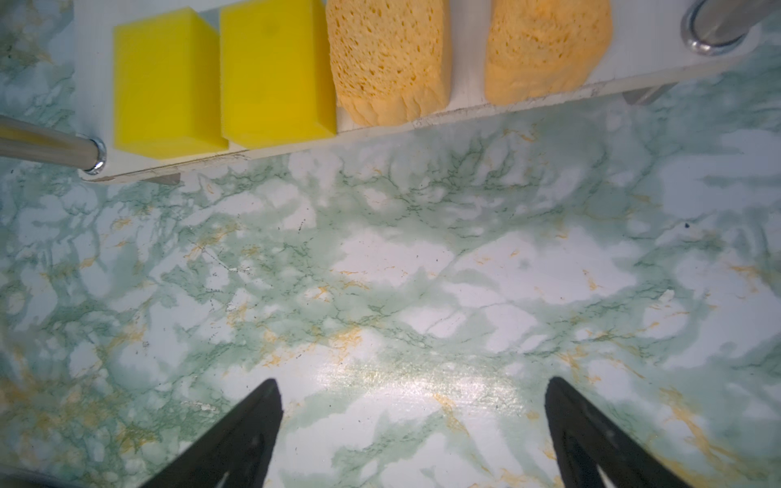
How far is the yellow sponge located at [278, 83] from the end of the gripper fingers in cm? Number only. 18.2
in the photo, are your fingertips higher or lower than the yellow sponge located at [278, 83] lower
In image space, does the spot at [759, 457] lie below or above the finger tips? below
